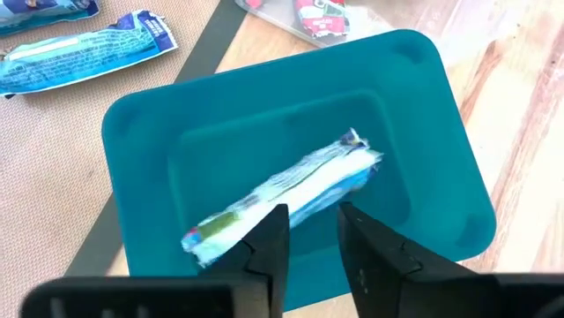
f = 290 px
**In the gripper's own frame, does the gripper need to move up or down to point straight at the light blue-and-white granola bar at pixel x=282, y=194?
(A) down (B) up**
(A)

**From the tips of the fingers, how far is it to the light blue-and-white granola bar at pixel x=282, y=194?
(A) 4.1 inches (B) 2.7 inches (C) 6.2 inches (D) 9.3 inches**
(B)

